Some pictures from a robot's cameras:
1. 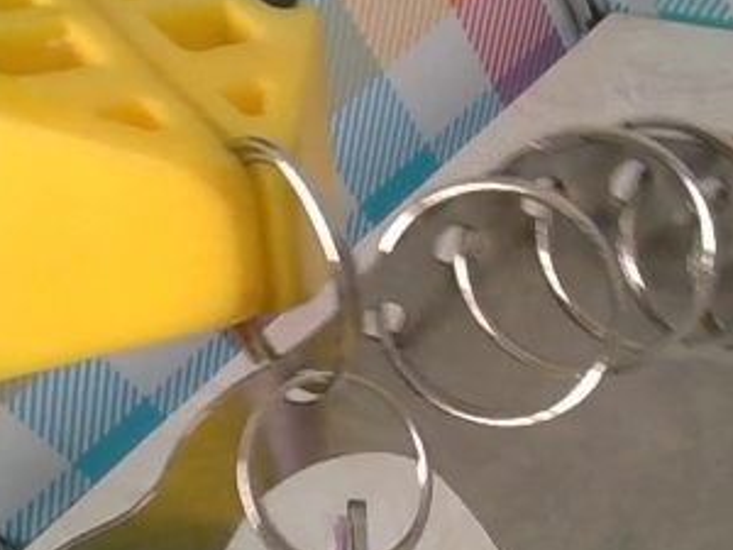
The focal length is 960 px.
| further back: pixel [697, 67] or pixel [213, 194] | pixel [697, 67] |
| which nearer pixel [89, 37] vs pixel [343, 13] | pixel [89, 37] |
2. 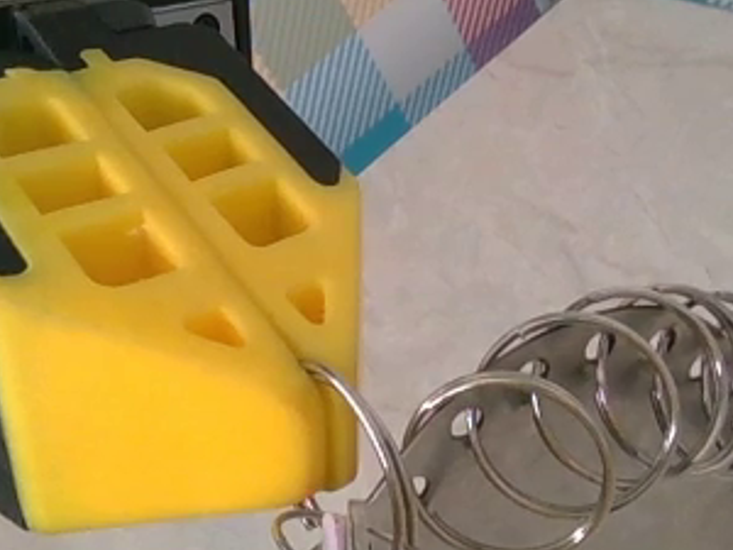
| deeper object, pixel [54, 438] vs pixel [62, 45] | pixel [62, 45] |
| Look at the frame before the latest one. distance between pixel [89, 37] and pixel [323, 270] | 1.4 in |
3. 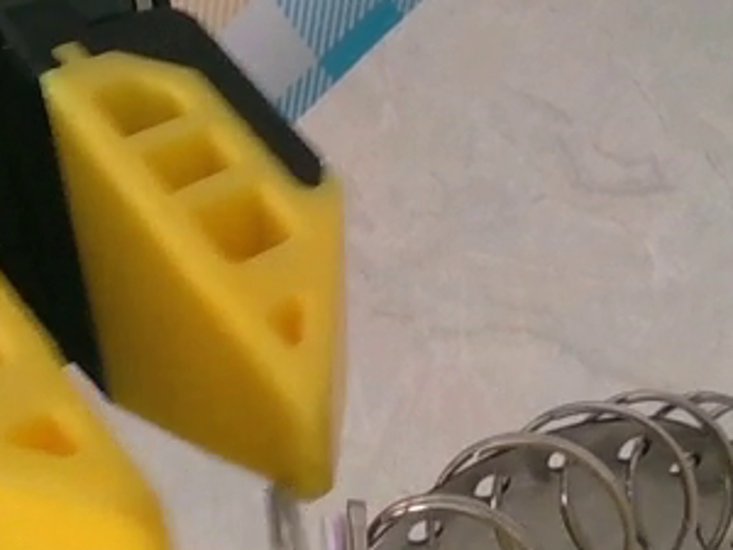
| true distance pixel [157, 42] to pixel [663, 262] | 17.9 in |
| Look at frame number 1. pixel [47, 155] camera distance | 3.3 in |
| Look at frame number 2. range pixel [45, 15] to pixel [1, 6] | 0.4 in |
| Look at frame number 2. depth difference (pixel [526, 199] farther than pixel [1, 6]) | 22.7 in |
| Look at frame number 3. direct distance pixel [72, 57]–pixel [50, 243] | 1.2 in |
